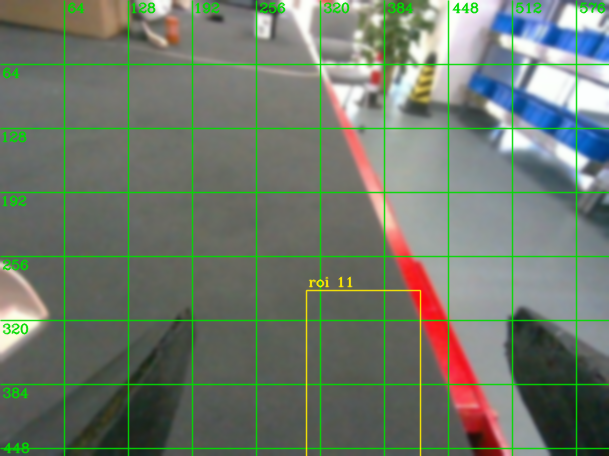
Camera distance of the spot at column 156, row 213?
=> The depth at the spot at column 156, row 213 is 53.0 cm.
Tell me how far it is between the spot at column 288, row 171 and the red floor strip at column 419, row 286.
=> The distance from the spot at column 288, row 171 to the red floor strip at column 419, row 286 is 34.4 cm.
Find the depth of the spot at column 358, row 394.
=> The image puts the spot at column 358, row 394 at a depth of 34.8 cm.
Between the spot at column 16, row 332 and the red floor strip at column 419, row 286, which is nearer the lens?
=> Comparing the red floor strip at column 419, row 286 and the spot at column 16, row 332, the smaller distance from the camera belongs to the spot at column 16, row 332.
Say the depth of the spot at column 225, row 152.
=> The spot at column 225, row 152 appears at a camera distance of 73.5 cm.
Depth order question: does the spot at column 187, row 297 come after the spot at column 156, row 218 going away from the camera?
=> No
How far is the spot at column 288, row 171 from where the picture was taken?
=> The depth of the spot at column 288, row 171 is 71.7 cm.
